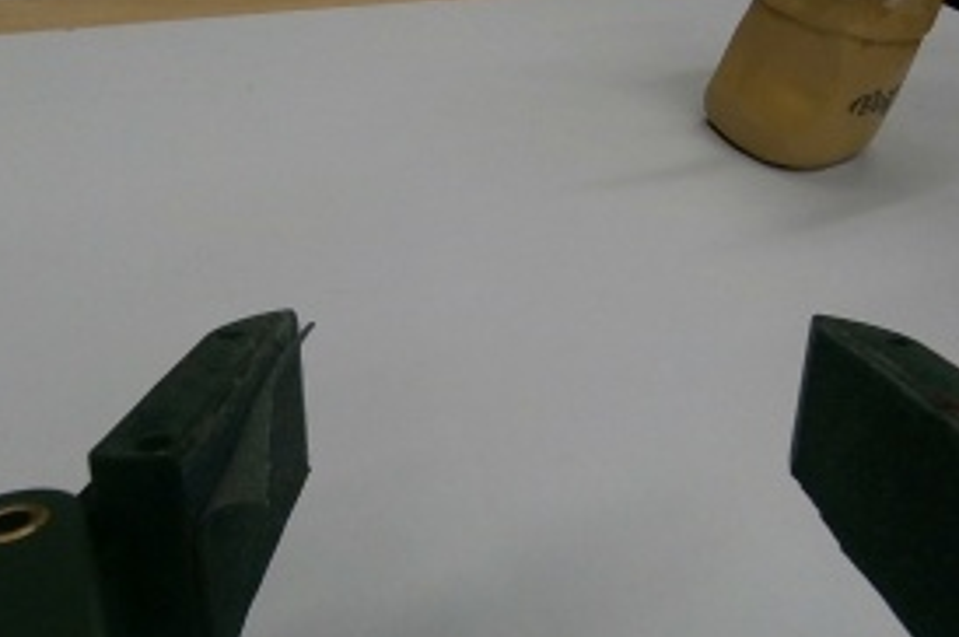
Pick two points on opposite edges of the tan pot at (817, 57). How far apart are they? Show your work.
Physical size ≈ 7.1 cm
Opposite edges: (747, 13), (897, 88)
Size in pixels = √((897 - 747)² + (88 - 13)²) = 168 px
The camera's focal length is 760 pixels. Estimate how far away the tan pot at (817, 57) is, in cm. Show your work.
Depth = focal length × physical size / size in pixels = 760 × 7.1 / 168 = 32.1 cm
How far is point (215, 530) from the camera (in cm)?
7.3
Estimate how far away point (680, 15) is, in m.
0.47
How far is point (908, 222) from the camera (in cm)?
32.0
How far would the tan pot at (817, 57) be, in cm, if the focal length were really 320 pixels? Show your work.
Depth = focal length × physical size / size in pixels = 320 × 7.1 / 168 = 13.5 cm
